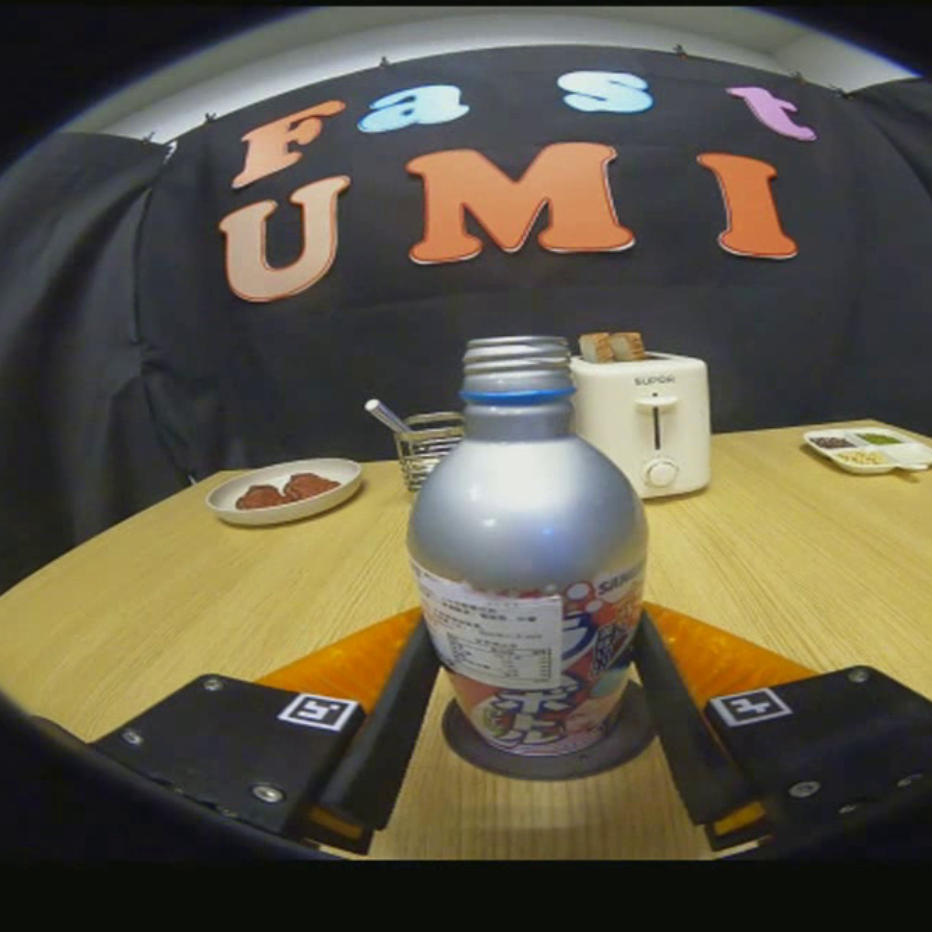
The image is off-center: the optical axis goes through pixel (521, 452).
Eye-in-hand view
Q: Report the vector from the camera to the bottle as three numbers in inches, with axes x right, y down, z forward.
A: (0.1, 0.6, 3.8)
